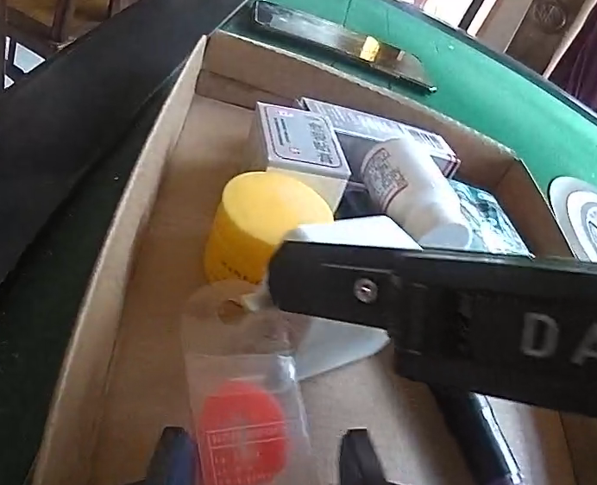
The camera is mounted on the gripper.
In this image, the depth of point column 371, row 167 is roughly 24 cm.
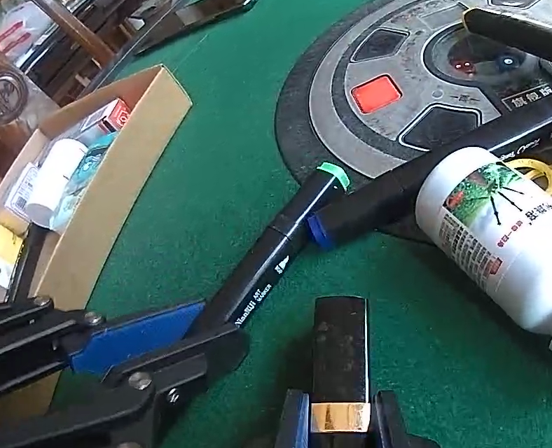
In this image, the depth of point column 396, row 74 is roughly 21 cm.
